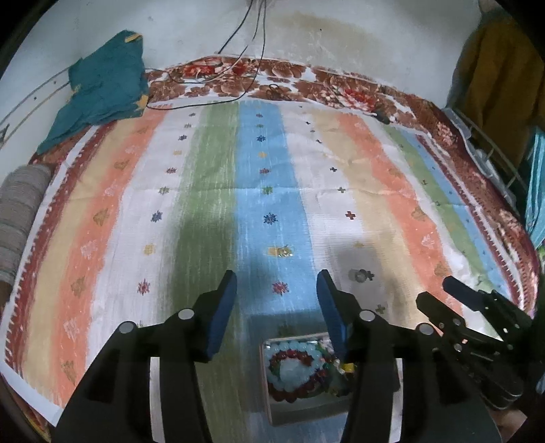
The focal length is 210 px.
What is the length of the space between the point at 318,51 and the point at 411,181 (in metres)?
0.719

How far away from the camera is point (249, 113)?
529 millimetres

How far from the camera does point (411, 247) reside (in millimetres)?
343

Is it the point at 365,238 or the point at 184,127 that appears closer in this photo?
the point at 365,238

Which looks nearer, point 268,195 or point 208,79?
point 268,195

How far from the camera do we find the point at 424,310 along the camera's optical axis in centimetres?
13.3

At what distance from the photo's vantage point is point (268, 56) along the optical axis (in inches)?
27.78

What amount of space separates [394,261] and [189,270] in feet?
1.068

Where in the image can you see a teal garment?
[102, 89]

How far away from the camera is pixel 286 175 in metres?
0.399

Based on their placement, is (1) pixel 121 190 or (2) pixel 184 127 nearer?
(1) pixel 121 190

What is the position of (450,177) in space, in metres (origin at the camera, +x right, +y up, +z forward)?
(0.655, 0.181, 0.572)

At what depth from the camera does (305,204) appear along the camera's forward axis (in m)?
0.361

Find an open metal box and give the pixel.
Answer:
(273,405)

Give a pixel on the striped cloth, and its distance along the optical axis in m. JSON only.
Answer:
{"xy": [217, 170], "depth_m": 0.384}

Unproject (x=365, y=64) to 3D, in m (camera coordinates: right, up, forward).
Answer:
(0.434, 0.783, 0.728)

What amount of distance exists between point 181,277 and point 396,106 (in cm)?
103.8

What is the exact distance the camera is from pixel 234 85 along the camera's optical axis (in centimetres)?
63.7

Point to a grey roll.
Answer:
[20, 212]

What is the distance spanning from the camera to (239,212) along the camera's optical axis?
33.5cm

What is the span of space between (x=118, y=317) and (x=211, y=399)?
15.9 centimetres

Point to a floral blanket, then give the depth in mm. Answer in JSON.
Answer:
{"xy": [340, 81], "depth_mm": 726}
